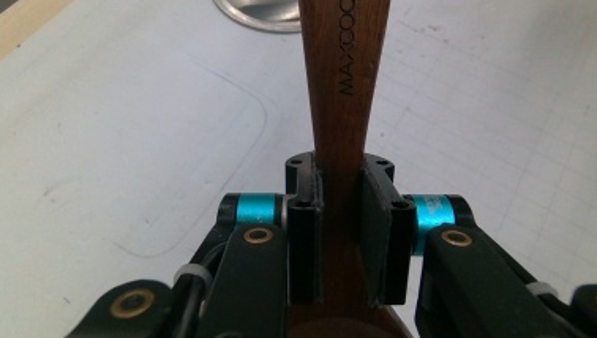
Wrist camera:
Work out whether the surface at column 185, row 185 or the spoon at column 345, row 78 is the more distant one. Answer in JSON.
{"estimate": "surface at column 185, row 185"}
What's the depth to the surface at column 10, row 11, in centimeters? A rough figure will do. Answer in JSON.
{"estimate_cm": 34}
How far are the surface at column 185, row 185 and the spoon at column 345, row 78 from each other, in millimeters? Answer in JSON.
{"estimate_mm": 190}
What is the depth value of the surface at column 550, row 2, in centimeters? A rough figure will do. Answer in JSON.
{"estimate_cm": 31}
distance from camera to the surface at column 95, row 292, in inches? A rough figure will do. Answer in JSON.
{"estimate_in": 9}
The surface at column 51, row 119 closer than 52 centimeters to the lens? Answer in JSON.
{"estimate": true}
